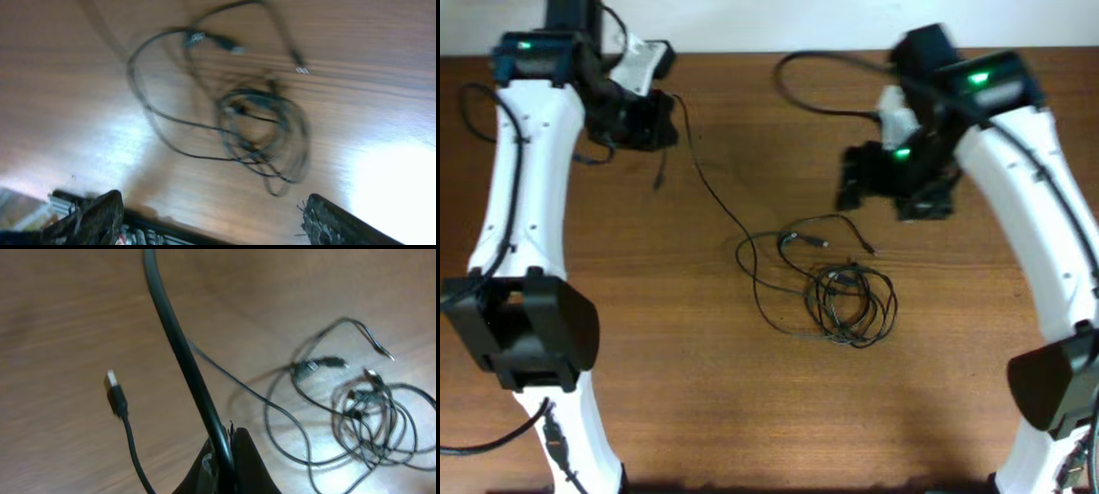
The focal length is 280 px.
How much do the fingers need to go left or right to get in line with the USB plug at (114, 388) (metres)? 0.119 meters left
what depth is the USB plug at (114, 388) at
Report lengths in metres. 0.274 meters
